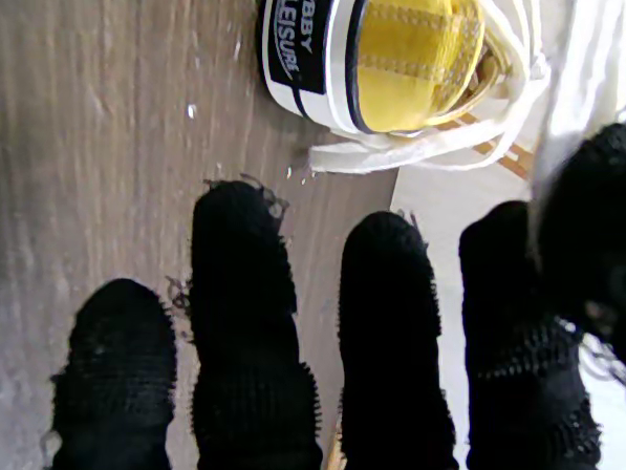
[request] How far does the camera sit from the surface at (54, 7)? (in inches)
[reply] 5 inches.
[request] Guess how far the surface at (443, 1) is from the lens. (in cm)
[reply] Its depth is about 19 centimeters.
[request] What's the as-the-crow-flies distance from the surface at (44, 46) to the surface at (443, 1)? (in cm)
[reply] About 12 centimeters.
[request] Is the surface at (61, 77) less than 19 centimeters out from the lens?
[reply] Yes
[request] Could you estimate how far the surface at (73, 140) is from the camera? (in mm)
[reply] Around 132 millimeters.
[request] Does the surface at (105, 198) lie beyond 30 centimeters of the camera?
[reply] No
